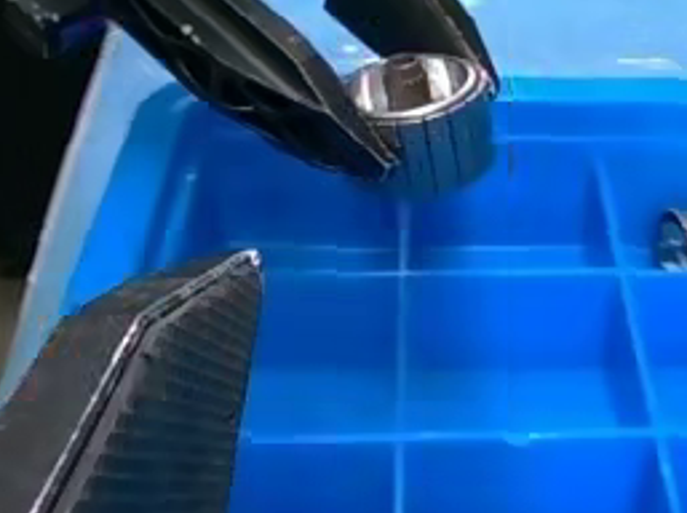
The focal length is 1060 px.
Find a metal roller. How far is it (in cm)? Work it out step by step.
Pixel: (429, 100)
Opposite edges: (408, 54), (457, 184)
Apparent size = sqrt((457 - 408)^2 + (184 - 54)^2) = 139 px
Real size: about 3.2 cm
Distance from the camera = focal length * real size / apparent size = 1060 * 3.2 / 139 = 24.4 cm
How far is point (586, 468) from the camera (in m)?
0.221
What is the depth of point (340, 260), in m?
0.285
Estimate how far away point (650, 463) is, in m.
0.220
